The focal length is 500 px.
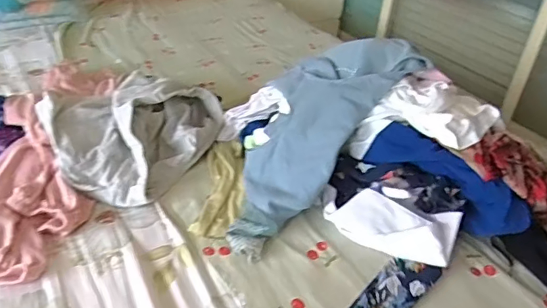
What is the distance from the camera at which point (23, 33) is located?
1.41m

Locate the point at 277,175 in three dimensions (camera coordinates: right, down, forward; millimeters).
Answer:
(6, 37, 856)

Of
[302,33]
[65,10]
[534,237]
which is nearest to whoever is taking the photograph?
[534,237]

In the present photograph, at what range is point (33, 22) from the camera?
1.48 m

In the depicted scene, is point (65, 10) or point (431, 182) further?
point (65, 10)

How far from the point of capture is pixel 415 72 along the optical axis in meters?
0.98

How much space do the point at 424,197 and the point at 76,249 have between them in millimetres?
561

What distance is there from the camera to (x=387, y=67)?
92.5 centimetres

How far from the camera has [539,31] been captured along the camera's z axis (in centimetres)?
173.1

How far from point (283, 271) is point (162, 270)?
18.3 centimetres

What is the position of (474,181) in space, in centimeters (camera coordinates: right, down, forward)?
(32.2, 4.4, 79.5)

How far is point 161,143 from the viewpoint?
957mm

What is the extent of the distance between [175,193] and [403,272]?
1.354ft

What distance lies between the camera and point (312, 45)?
1.65 metres

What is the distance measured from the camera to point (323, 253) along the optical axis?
0.80 metres

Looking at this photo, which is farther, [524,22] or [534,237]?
[524,22]

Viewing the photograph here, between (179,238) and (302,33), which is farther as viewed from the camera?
(302,33)

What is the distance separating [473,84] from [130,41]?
143.3 cm

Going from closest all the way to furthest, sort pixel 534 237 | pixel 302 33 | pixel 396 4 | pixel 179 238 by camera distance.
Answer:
pixel 179 238 < pixel 534 237 < pixel 302 33 < pixel 396 4

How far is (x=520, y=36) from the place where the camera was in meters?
1.83

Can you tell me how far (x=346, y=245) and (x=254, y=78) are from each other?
0.65m

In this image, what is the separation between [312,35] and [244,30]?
9.10 inches

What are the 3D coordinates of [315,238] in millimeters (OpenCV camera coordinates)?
(70, 141, 827)
